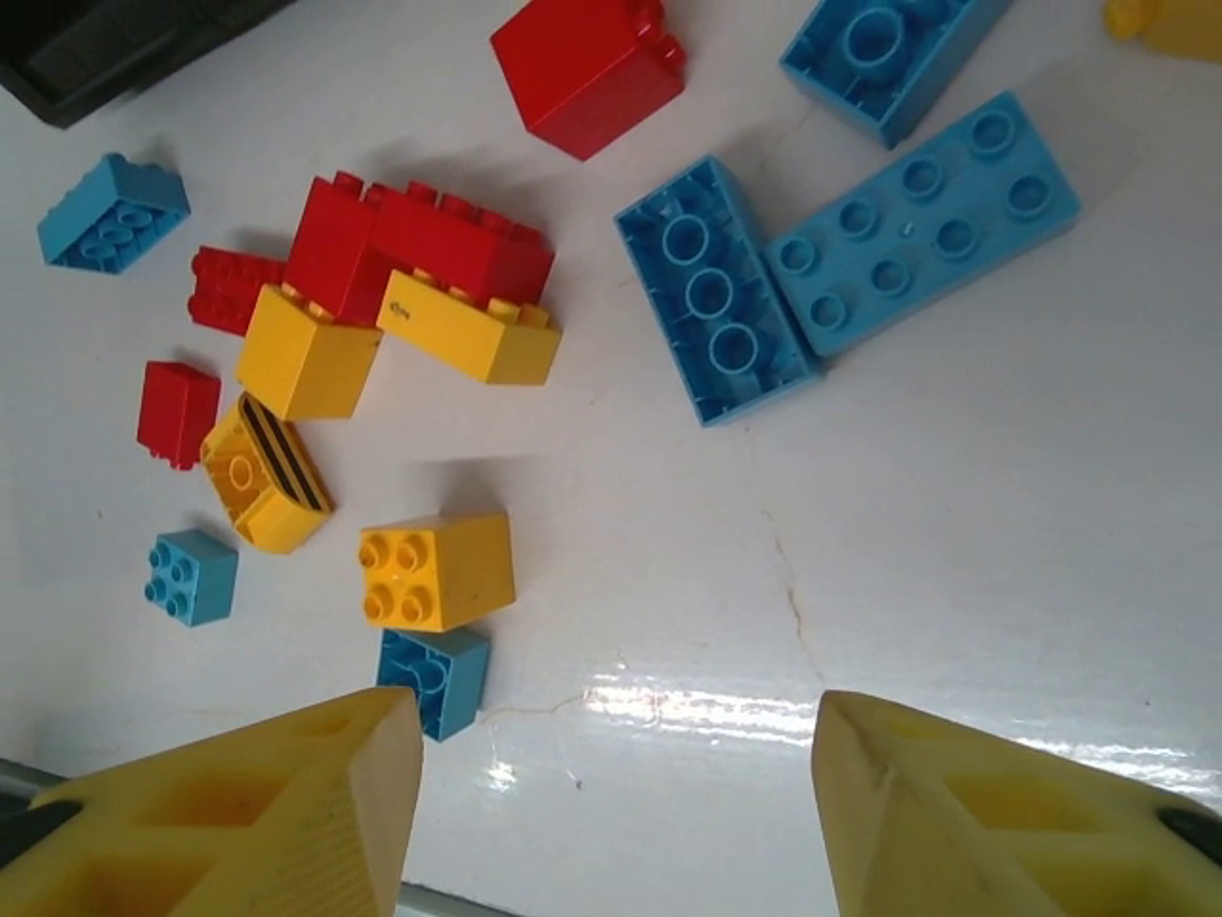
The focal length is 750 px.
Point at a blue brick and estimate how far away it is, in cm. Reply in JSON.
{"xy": [694, 239], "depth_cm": 20.6}
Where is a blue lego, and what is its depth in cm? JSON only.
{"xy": [125, 209], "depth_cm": 31.7}
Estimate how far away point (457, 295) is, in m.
0.227
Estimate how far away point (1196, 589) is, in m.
0.168
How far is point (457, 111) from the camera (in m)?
0.258
